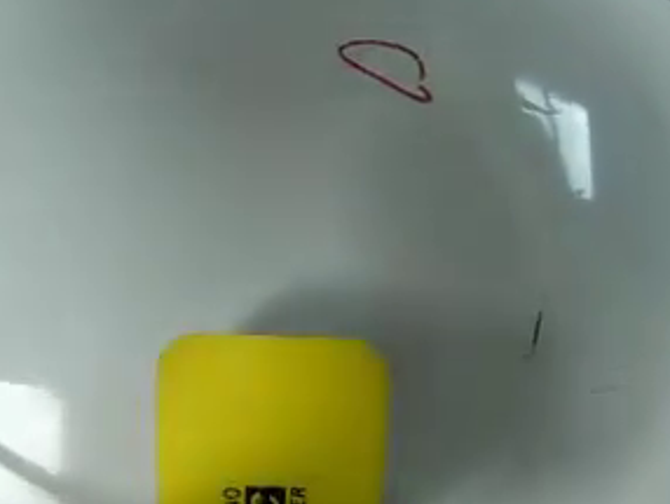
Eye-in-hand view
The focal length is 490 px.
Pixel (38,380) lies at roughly 5.3 in from the camera.
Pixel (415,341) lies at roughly 6.4 in from the camera.
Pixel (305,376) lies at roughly 3.7 in from the camera.
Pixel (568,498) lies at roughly 6.5 in from the camera.
